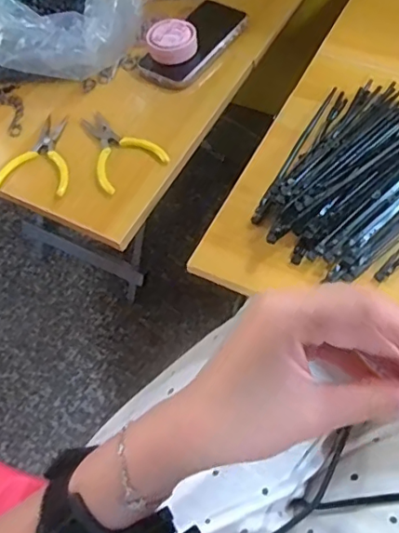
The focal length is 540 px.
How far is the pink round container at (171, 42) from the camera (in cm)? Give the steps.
Edge pixels: (145, 42), (197, 42)
Actual size across the line of sight ~ 6.3 cm
Size in the image = 197 - 145 = 52 px
Distance = focal length * actual size / size in the image = 540 * 6.3 / 52 = 65.4 cm
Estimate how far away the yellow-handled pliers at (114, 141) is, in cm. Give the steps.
Edge pixels: (81, 121), (169, 162)
Actual size across the line of sight ~ 10.6 cm
Size in the image = sqrt((169 - 81)**2 + (162 - 121)**2) = 97 px
Distance = focal length * actual size / size in the image = 540 * 10.6 / 97 = 59.0 cm
